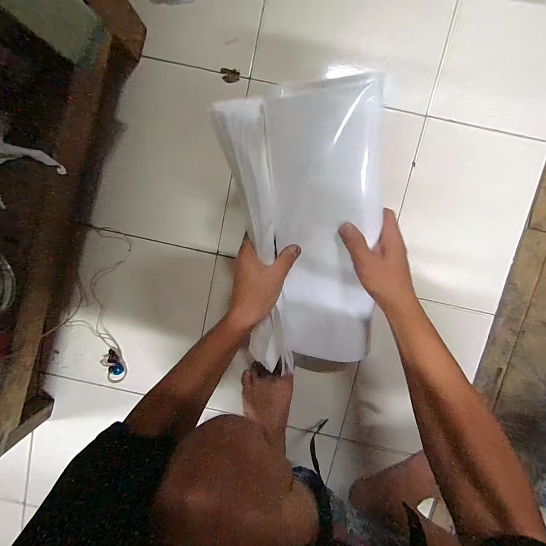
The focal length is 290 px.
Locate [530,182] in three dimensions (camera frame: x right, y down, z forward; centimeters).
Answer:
(42.0, -14.8, 47.6)

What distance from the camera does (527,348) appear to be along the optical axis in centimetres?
50.9

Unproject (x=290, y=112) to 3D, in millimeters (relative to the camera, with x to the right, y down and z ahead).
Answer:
(19, -169, 308)

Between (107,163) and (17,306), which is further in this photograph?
(107,163)

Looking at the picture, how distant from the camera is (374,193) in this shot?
1.141 feet

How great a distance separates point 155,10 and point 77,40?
14.6 cm

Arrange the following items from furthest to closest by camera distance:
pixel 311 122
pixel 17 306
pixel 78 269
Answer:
1. pixel 78 269
2. pixel 17 306
3. pixel 311 122

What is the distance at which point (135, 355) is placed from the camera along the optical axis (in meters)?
0.551

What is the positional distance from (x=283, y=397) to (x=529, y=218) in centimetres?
51.4

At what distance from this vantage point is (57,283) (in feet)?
1.553

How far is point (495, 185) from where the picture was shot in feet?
1.600

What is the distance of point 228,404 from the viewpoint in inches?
21.39

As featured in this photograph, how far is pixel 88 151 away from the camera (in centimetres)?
48.3

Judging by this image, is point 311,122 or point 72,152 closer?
point 311,122

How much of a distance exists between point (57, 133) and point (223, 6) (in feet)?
1.211

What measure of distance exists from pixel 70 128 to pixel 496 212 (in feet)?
2.302

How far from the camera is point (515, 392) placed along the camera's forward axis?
1.708ft

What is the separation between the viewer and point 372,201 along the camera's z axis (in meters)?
0.351

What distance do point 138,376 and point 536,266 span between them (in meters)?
0.728

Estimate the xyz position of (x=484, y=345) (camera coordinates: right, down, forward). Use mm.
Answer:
(375, 128, 516)

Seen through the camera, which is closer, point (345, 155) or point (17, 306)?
point (345, 155)

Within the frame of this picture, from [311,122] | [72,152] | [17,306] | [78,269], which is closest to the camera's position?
[311,122]

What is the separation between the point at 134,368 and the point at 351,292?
1.410ft
